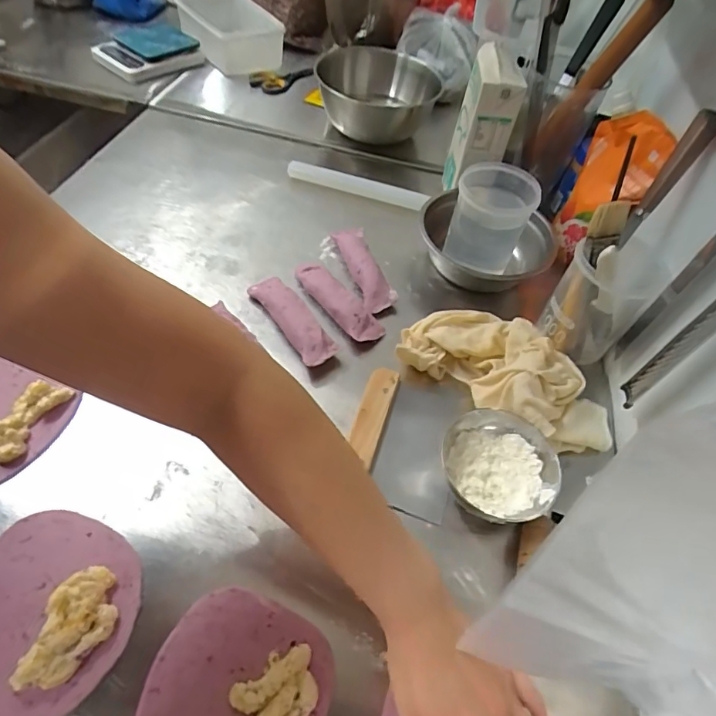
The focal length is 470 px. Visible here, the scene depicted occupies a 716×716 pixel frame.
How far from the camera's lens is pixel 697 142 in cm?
45.6

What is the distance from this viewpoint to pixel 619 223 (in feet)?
1.615

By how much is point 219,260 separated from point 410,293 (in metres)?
0.264

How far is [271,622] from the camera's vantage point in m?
0.383

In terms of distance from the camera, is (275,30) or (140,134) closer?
(140,134)

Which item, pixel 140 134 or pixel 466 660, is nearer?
pixel 466 660

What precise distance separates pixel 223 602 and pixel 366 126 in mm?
714

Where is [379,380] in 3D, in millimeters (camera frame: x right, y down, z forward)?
(24, 25, 520)

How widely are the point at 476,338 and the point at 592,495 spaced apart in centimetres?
30.8

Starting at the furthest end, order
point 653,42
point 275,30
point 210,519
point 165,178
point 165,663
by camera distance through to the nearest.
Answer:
point 275,30
point 165,178
point 653,42
point 210,519
point 165,663

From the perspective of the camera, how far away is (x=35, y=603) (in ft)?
1.232

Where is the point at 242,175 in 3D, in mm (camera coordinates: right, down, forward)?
(-189, -299, 763)

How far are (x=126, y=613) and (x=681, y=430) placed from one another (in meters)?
0.416

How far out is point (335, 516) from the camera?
293mm

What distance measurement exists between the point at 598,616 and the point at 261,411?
23.7 centimetres

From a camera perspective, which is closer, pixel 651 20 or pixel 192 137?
pixel 651 20

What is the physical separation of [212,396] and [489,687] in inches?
10.52

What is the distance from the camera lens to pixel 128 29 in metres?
0.989

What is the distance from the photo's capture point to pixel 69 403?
47.8 centimetres

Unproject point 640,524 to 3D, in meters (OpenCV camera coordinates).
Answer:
(0.153, 0.090, 0.253)

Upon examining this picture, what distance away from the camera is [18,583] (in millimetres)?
381

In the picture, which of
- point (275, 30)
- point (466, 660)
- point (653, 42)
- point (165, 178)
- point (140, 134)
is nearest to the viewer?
point (466, 660)

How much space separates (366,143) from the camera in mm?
803
